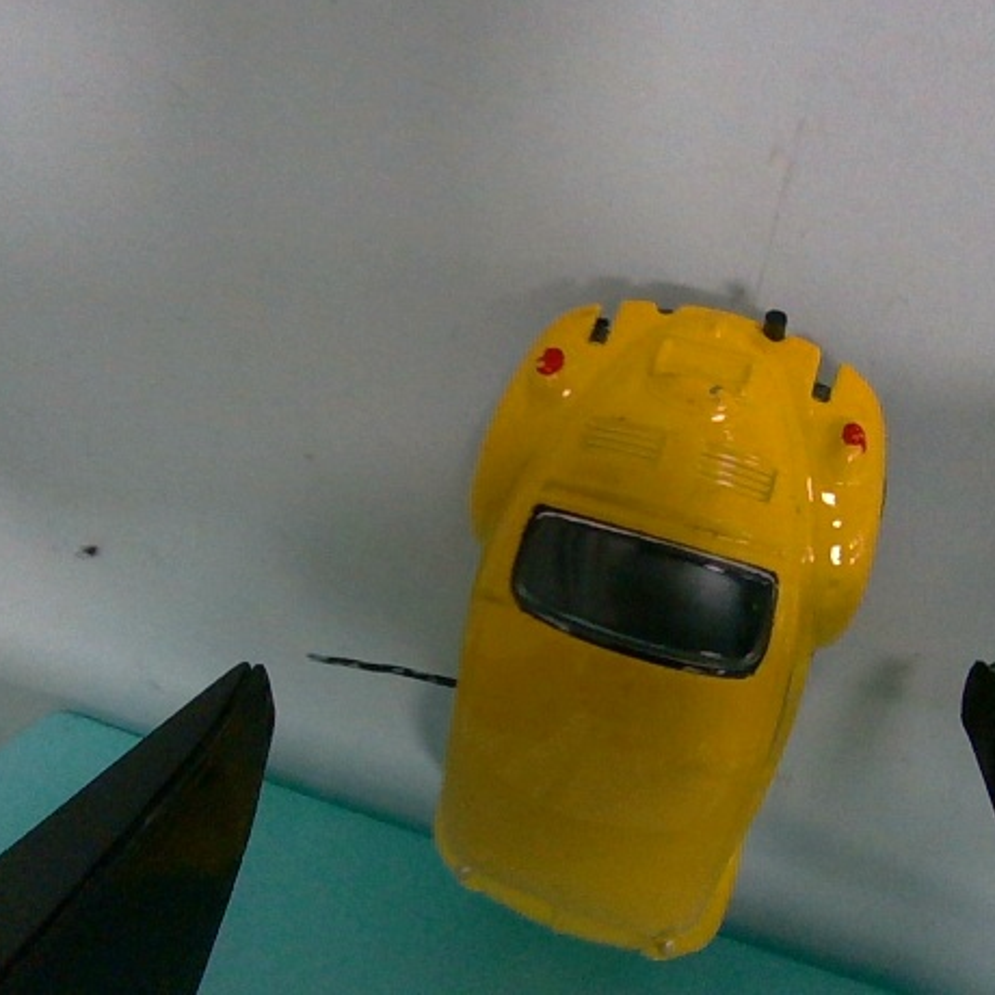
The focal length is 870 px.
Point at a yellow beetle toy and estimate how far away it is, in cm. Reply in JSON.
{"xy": [656, 673], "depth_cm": 8.7}
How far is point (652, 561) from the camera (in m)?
0.086
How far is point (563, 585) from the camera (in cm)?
8.9
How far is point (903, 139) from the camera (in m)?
0.091
